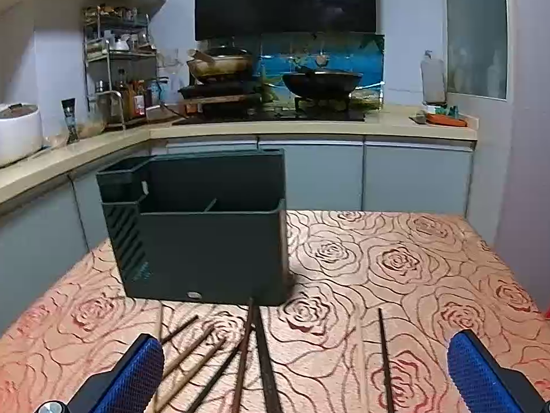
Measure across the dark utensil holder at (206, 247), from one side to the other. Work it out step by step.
True size ≈ 16.9 cm
Opposite edges: (190, 152), (197, 300)
Size in pixels = √((197 − 190)² + (300 − 152)²) = 148 px
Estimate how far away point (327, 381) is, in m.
0.29
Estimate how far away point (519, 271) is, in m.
0.96
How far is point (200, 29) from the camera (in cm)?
142.2
